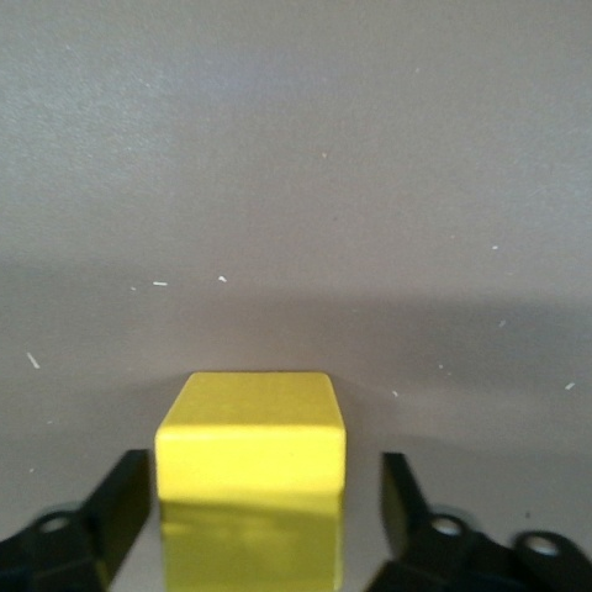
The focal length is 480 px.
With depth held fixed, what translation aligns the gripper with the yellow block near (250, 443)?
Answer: Left 0.003m, up 0.027m.
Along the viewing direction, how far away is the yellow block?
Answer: 0.122m.
